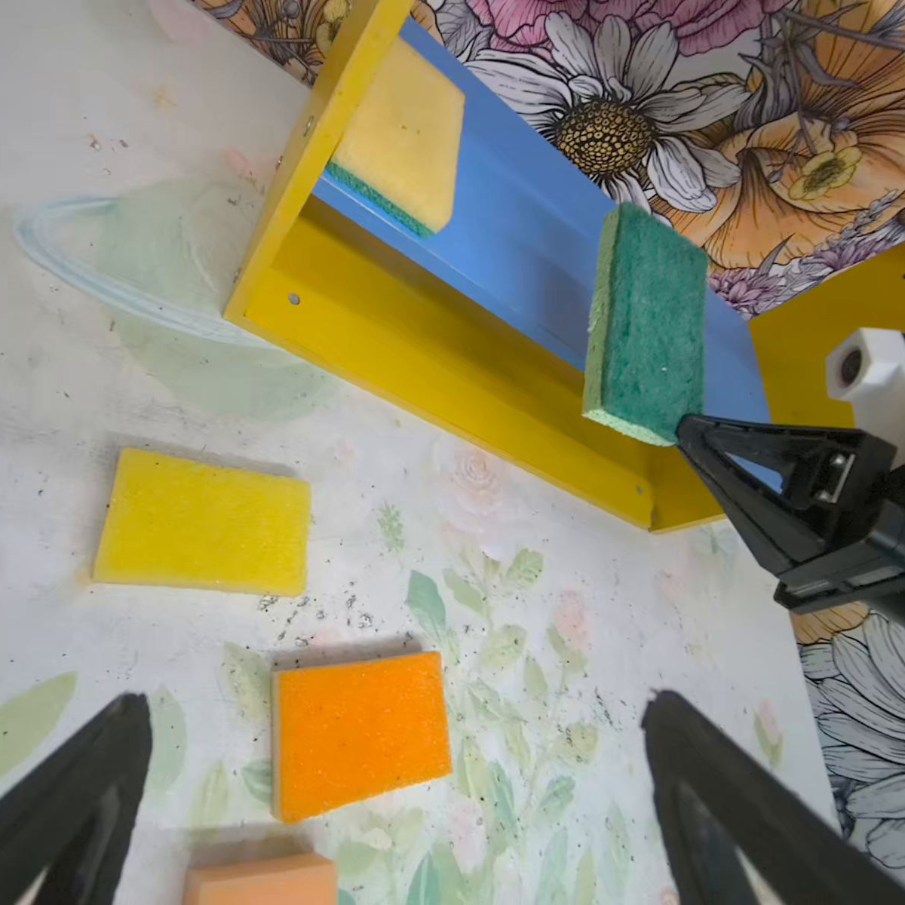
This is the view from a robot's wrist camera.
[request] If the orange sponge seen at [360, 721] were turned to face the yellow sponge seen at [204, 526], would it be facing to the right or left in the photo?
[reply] Left
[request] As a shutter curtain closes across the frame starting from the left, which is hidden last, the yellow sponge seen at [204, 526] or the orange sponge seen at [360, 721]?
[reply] The orange sponge
